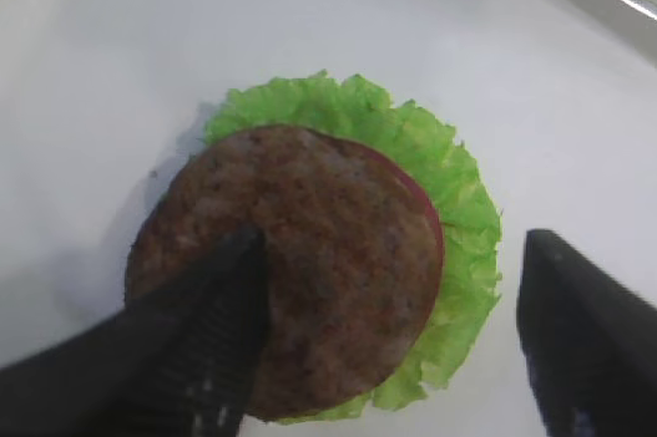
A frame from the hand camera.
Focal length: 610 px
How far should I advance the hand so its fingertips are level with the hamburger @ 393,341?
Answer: 0.047 metres
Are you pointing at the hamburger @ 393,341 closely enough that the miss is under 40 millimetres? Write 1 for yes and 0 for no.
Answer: 0
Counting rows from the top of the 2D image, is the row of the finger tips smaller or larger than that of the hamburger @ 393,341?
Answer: smaller
